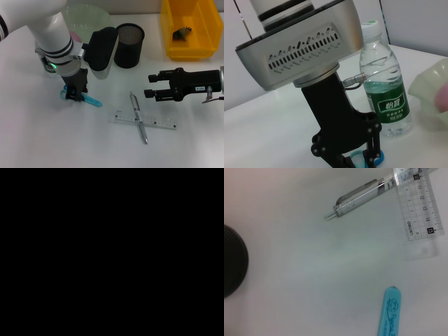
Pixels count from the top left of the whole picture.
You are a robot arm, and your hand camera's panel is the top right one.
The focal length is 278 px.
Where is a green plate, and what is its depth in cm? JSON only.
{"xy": [428, 84], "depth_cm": 47.2}
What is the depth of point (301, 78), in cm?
28.0
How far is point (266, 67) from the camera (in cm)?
24.3
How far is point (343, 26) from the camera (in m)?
0.24
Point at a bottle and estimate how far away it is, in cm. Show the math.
Position in the image: (385, 86)
Edges: (369, 21), (394, 136)
Size in pixels = √((394 - 369)² + (136 - 21)²) = 118 px
Physical size ≈ 18.0 cm
Depth = focal length × physical size / size in pixels = 278 × 18.0 / 118 = 42.4 cm
